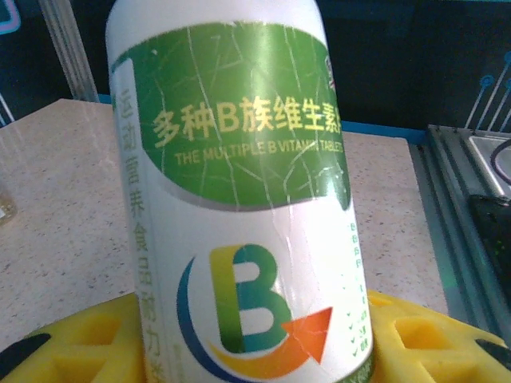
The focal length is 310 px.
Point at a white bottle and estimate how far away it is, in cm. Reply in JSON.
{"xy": [251, 285], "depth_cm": 4.9}
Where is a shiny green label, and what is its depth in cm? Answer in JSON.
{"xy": [240, 121], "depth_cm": 5.0}
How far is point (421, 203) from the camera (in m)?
0.388
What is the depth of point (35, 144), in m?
0.507
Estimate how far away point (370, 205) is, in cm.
38.5
